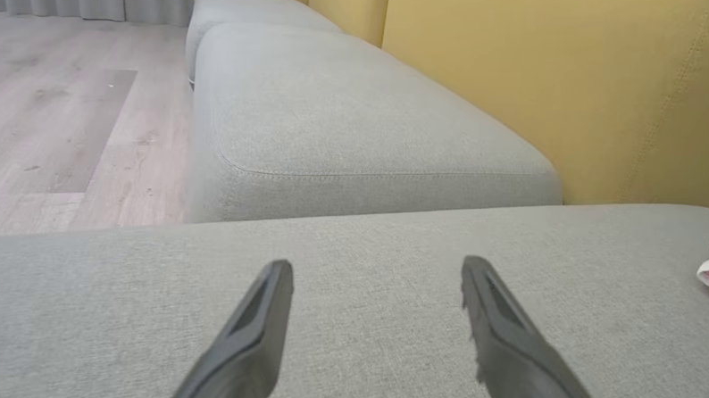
Measured from the camera, the closer of the grey seat cushions located at 337,118 and point 172,156 is the grey seat cushions located at 337,118.
The real-world distance between the grey seat cushions located at 337,118 and point 172,156 is approximately 83.9 centimetres.
Looking through the camera, point 663,259 is about 37.6 centimetres away.
The nearer to the camera, of point 154,128 and point 546,34, is point 546,34.
Point 526,68 appears at a camera distance of 85.5 centimetres.
When point 121,196 and point 613,287 are compared by camera distance, the farther is point 121,196.
The vector from point 546,34 to point 663,259 has a length of 56.8 centimetres.
